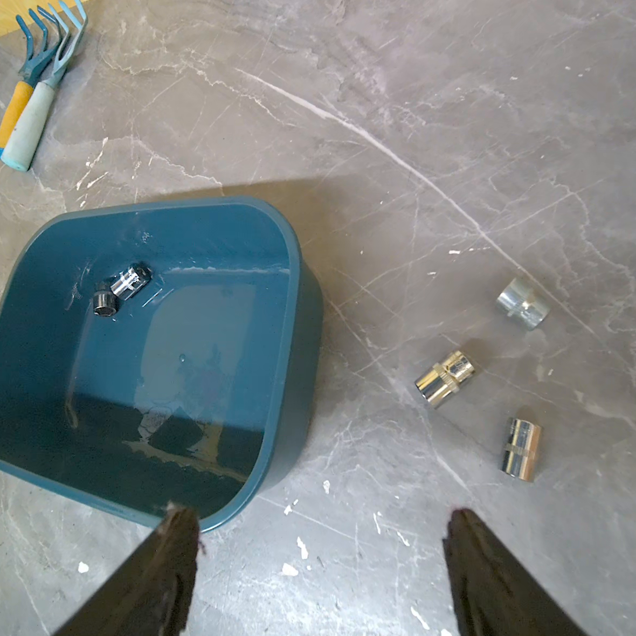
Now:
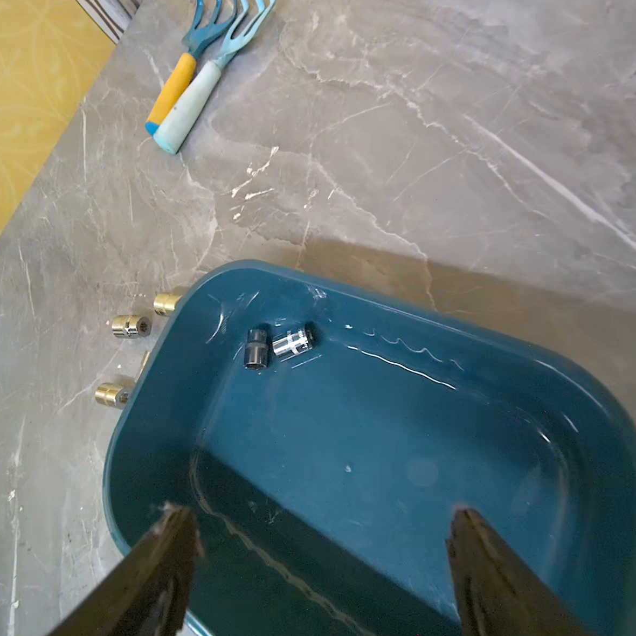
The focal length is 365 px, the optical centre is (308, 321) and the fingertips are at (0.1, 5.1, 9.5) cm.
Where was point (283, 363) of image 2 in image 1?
[127, 302]
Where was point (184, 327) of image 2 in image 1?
[25, 288]
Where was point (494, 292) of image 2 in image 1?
[267, 193]
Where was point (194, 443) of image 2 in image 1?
[67, 390]
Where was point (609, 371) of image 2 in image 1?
[340, 219]
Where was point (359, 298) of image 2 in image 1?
[152, 209]
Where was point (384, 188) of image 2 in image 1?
[187, 142]
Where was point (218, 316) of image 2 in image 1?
[71, 285]
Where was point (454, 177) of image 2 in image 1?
[234, 118]
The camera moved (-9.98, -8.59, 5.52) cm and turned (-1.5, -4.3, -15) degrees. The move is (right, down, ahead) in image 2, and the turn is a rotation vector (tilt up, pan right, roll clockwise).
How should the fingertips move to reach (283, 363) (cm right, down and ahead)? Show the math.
In image 1: (127, 302)
Lens distortion: small
Corrected for the turn = (127, 302) rotated by (1.5, 4.3, 15) degrees = (171, 252)
Disparity in x = 171 - 283 = -112 px
Pixels from centre = 171 - 308 = -137 px
Depth = (focal length * move right - pixels from centre * move ahead) / disparity = (365 * (-9.98) - (-137) * 5.52) / (-112) = (-3642.7 - (-756.24)) / (-112) = -2886.46 / (-112) = 25.8 cm
Right of the camera ~ -1.8 cm
Down from the camera ~ 2.8 cm
Offset = (right, down, depth) - fingertips = (-1.8, 2.8, 25.8) - (0.1, 5.1, 9.5) = (-1.9, -2.3, 16.3) cm
Is that point where the fingertips would close? no
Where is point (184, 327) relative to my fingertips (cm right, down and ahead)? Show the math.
In image 1: (25, 288)
Lens distortion: small
Corrected for the turn = (25, 288) rotated by (1.5, 4.3, 15) degrees = (83, 215)
Disparity in y = 215 - 327 = -112 px
Pixels from centre = 215 - 321 = -106 px
Depth = (focal length * move down - pixels from centre * move ahead) / disparity = (365 * (-8.59) - (-106) * 5.52) / (-112) = (-3135.35 - (-585.12)) / (-112) = -2550.23 / (-112) = 22.8 cm
Right of the camera = (x - centre x) * depth / focal length = (184 - 308) * 22.8 / 365 = -7.7 cm
Down from the camera = (y - centre y) * depth / focal length = (327 - 321) * 22.8 / 365 = 0.4 cm
Offset = (right, down, depth) - fingertips = (-7.7, 0.4, 22.8) - (0.1, 5.1, 9.5) = (-7.8, -4.7, 13.3) cm
Is that point where the fingertips would close? no
